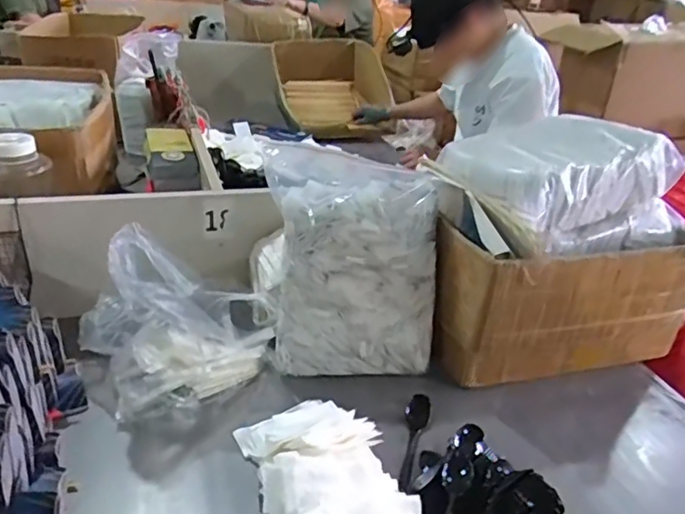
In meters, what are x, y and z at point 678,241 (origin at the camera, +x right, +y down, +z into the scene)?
(0.513, -0.023, 0.874)

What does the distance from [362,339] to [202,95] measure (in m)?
1.860

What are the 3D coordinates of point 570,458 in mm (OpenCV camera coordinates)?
(299, 264, 751)

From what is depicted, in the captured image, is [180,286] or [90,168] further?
[90,168]

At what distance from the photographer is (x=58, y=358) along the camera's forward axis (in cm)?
71.1

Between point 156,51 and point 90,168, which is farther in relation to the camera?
point 156,51

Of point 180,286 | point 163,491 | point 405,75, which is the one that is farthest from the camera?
point 405,75

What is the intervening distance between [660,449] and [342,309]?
47.5 centimetres

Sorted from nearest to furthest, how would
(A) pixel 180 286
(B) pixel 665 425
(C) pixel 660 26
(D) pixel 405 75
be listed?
1. (A) pixel 180 286
2. (B) pixel 665 425
3. (C) pixel 660 26
4. (D) pixel 405 75

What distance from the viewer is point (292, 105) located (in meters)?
2.184

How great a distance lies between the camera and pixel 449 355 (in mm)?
857

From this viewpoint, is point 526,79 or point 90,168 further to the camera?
point 526,79

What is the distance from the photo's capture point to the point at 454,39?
5.430 ft

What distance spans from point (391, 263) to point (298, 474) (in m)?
0.336

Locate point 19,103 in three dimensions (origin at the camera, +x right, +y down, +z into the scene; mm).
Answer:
(-622, -296, 1104)

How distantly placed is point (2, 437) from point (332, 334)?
16.44 inches

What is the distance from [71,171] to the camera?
98.8cm

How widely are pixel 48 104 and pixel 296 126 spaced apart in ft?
2.951

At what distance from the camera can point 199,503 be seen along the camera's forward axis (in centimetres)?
66.6

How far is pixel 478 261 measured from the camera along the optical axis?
0.773 m

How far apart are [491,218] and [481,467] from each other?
12.51 inches

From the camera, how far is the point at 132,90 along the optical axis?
154.9cm

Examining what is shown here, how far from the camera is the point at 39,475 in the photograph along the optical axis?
59.8 cm
